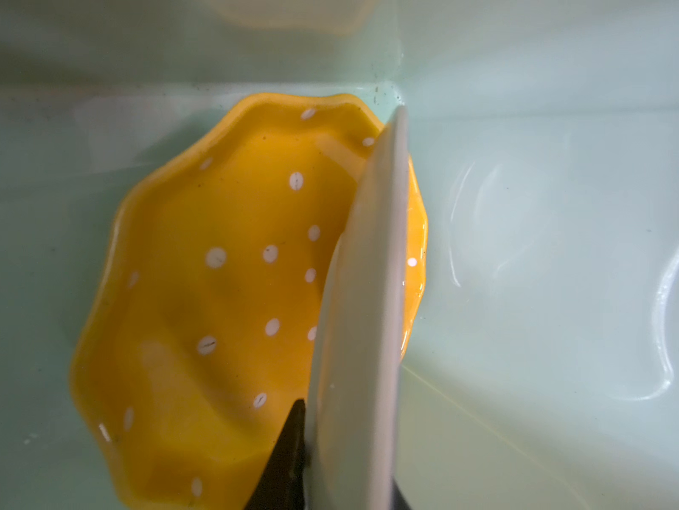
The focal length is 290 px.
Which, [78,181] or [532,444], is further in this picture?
[532,444]

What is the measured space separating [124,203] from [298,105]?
2.62 inches

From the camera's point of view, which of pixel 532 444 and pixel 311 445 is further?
pixel 532 444

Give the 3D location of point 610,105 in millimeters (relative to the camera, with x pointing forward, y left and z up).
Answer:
(132, -121, 63)

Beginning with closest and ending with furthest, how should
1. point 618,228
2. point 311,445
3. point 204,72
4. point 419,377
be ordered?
point 311,445
point 204,72
point 618,228
point 419,377

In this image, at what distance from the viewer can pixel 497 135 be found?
16.6 cm

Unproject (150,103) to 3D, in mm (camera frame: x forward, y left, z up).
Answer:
(96, 67, 50)

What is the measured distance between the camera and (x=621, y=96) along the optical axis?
12.8 cm

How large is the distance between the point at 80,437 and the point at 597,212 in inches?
9.69

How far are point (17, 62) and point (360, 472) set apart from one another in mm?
131

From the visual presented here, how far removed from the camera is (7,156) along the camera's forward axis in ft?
0.251

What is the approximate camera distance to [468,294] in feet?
0.685

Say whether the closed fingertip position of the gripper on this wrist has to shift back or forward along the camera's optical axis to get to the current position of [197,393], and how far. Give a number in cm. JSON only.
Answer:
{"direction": "forward", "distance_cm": 2.3}

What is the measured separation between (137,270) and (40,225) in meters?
0.030

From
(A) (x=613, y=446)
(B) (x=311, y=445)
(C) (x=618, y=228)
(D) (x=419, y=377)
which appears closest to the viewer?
(B) (x=311, y=445)

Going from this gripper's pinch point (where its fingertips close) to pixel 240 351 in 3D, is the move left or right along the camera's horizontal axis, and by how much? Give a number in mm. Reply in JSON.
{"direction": "left", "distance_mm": 40}

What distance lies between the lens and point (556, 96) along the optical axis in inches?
5.56

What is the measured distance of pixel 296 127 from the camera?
118 millimetres

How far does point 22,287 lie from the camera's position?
3.33 inches

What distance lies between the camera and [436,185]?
198 millimetres

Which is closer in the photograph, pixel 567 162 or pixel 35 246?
pixel 35 246

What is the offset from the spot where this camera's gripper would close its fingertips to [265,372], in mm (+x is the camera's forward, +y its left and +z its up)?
(47, 32, -6)

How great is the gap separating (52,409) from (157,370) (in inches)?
1.37

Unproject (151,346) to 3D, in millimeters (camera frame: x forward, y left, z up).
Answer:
(101, 68, -31)

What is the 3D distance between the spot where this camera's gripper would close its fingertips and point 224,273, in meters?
0.063

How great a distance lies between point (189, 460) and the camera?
11.8 cm

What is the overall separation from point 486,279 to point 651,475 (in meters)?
0.122
